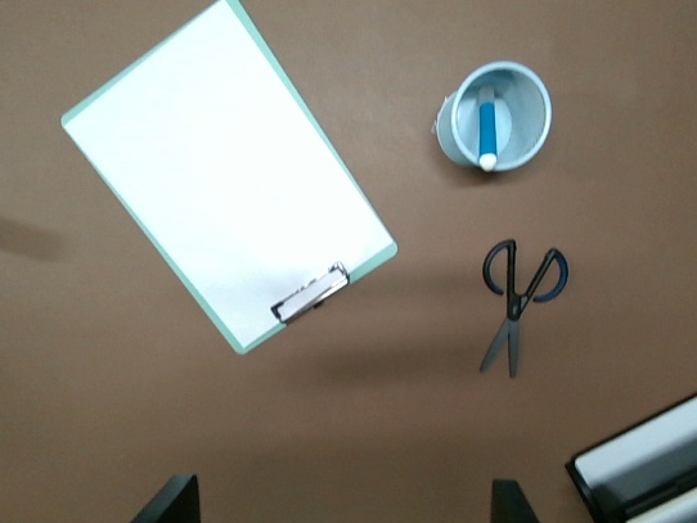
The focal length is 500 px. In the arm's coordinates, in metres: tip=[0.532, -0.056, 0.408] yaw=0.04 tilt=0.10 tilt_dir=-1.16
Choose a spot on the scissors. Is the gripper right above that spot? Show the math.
Scissors: pixel (515, 301)
Going straight down, the gripper lands at: (356, 289)
Gap right in the picture ≈ 0.181 m
Gap up in the picture ≈ -0.017 m
Picture right, in the arm's axes = (cos(yaw), sin(yaw)) = (cos(0.04), sin(0.04)) = (0.999, 0.040)
Picture up, in the arm's axes = (-sin(yaw), cos(yaw)) = (-0.040, 0.999)
Move = gap right × picture right + gap up × picture up = 0.181 × (0.999, 0.040) + (-0.017) × (-0.040, 0.999) = (0.181, -0.010) m
New position = tip + move = (0.532, -0.056) + (0.181, -0.010) = (0.713, -0.066) m
Distance to move = √(0.181² + (-0.010)²) = 0.181 m
Lined up (within 0.02 m)? 0.181 ≥ 0.02, so no
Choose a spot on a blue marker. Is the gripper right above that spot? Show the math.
Blue marker: pixel (486, 97)
Going straight down, the gripper lands at: (356, 289)
Gap right in the picture ≈ 0.135 m
Gap up in the picture ≈ 0.199 m
Picture right, in the arm's axes = (cos(yaw), sin(yaw)) = (cos(0.04), sin(0.04)) = (0.999, 0.040)
Picture up, in the arm's axes = (-sin(yaw), cos(yaw)) = (-0.040, 0.999)
Move = gap right × picture right + gap up × picture up = 0.135 × (0.999, 0.040) + 0.199 × (-0.040, 0.999) = (0.127, 0.204) m
New position = tip + move = (0.532, -0.056) + (0.127, 0.204) = (0.659, 0.148) m
Distance to move = √(0.127² + 0.204²) = 0.240 m
Lined up (within 0.02 m)? 0.240 ≥ 0.02, so no
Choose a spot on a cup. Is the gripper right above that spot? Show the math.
Cup: pixel (521, 102)
Going straight down, the gripper lands at: (356, 289)
Gap right in the picture ≈ 0.164 m
Gap up in the picture ≈ 0.189 m
Picture right, in the arm's axes = (cos(yaw), sin(yaw)) = (cos(0.04), sin(0.04)) = (0.999, 0.040)
Picture up, in the arm's axes = (-sin(yaw), cos(yaw)) = (-0.040, 0.999)
Move = gap right × picture right + gap up × picture up = 0.164 × (0.999, 0.040) + 0.189 × (-0.040, 0.999) = (0.156, 0.195) m
New position = tip + move = (0.532, -0.056) + (0.156, 0.195) = (0.688, 0.139) m
Distance to move = √(0.156² + 0.195²) = 0.250 m
Lined up (within 0.02 m)? 0.250 ≥ 0.02, so no
